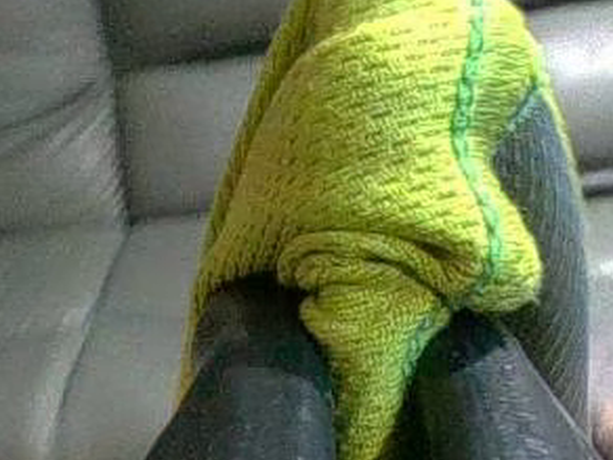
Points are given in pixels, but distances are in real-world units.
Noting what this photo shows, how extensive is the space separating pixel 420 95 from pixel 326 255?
1.6 cm

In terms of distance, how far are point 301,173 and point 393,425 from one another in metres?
0.024

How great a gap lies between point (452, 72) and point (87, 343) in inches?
37.58

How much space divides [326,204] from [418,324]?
0.013 m

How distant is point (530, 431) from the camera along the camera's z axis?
64mm

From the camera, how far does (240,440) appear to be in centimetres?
6.2

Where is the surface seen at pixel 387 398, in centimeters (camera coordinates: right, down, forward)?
(0.7, 1.4, 7.2)

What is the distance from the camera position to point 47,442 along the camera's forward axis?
87.0cm

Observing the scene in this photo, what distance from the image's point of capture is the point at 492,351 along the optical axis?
0.072 meters

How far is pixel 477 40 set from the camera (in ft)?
0.257

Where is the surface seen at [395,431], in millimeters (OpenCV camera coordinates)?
(8, 17, 72)

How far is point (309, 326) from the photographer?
75 millimetres

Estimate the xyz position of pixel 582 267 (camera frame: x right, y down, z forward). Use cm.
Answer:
(3.0, 0.4, 9.4)

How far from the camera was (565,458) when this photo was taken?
62 millimetres

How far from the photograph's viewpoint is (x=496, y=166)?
8.1 centimetres

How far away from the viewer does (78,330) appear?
1007 millimetres
